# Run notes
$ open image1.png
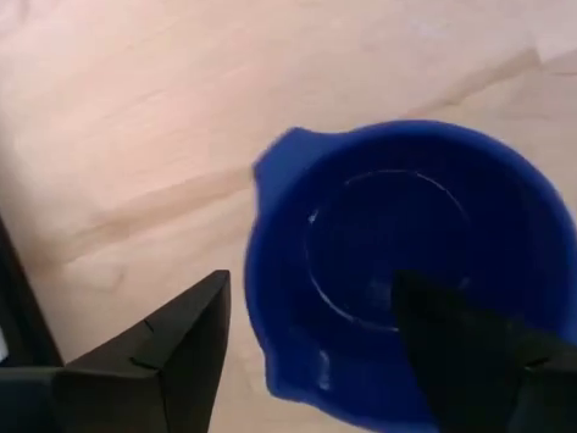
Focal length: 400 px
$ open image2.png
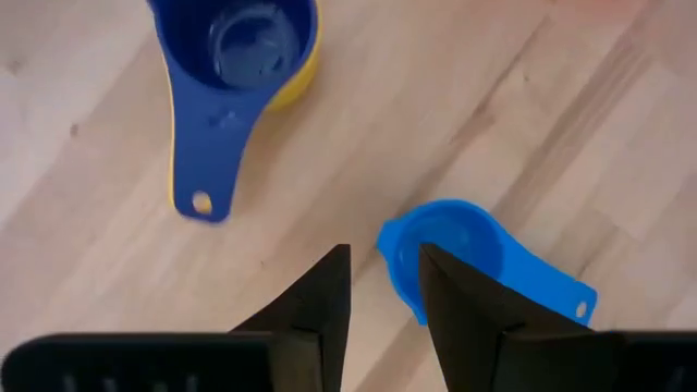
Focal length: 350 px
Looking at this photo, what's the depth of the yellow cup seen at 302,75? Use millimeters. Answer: 177 millimeters
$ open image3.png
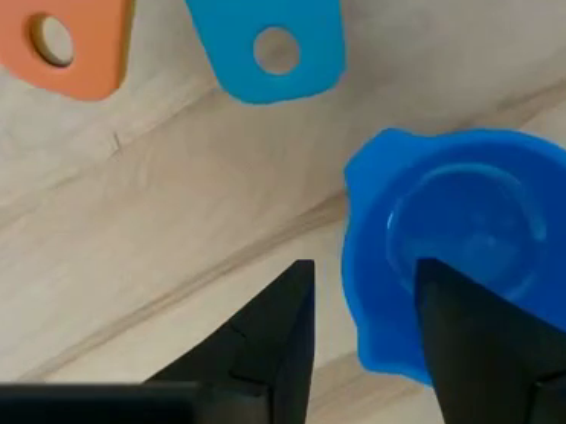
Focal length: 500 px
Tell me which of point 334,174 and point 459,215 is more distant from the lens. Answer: Point 334,174
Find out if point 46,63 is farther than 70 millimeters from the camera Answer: Yes
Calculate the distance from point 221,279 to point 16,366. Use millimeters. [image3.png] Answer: 86 millimeters
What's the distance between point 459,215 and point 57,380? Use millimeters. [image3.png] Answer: 150 millimeters
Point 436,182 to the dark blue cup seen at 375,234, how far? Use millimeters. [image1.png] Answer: 25 millimeters
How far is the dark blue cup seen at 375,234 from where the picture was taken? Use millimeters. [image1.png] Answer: 129 millimeters
